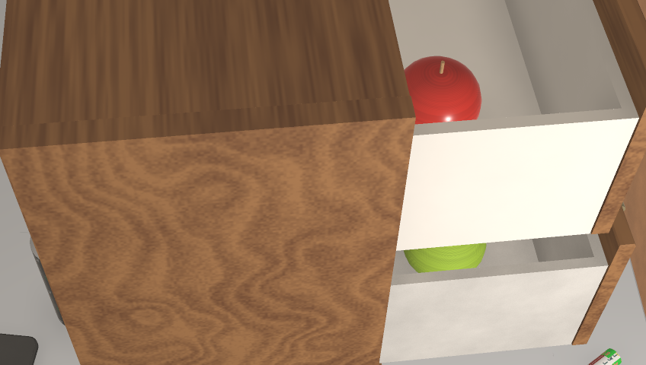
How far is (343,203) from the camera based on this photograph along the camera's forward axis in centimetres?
56.9

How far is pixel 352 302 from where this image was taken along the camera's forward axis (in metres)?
0.662

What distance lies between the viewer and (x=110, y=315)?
2.097 ft

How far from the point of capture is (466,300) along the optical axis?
0.729 m

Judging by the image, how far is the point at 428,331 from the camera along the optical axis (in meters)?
0.762

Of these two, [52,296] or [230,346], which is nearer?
[230,346]

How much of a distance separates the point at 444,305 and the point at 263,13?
28.0 centimetres

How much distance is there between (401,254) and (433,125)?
29.7 cm

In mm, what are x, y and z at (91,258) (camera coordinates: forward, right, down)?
(584, -134, 44)

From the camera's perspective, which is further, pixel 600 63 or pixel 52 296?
pixel 52 296

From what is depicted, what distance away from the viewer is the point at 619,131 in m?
0.585

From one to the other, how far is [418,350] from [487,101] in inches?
7.92

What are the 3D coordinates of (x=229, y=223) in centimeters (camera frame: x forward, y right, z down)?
(57.2, -5.3, 2.4)

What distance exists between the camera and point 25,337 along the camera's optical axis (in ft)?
3.256

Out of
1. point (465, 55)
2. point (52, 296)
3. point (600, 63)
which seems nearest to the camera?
point (600, 63)

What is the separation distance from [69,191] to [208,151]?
0.078 meters

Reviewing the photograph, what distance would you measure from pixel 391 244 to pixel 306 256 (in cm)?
5.2

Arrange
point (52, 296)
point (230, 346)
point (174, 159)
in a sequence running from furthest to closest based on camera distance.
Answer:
1. point (52, 296)
2. point (230, 346)
3. point (174, 159)

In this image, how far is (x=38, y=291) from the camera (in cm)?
103.3

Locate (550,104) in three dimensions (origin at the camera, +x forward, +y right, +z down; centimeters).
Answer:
(70.9, 16.0, -5.5)

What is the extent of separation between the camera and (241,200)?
555 millimetres

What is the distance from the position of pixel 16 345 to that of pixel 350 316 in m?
0.449

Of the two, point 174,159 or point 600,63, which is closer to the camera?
point 174,159
